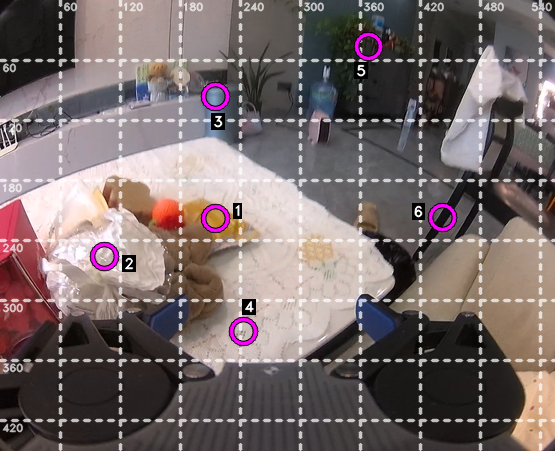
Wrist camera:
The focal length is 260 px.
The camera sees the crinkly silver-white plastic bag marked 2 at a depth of 0.16 m.
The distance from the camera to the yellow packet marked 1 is 0.33 m.
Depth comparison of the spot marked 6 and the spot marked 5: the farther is the spot marked 5.
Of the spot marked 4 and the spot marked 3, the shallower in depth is the spot marked 4.
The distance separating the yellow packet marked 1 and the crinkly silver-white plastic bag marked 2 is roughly 0.18 m.
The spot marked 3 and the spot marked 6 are 1.44 m apart.
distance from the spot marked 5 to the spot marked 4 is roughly 2.87 m
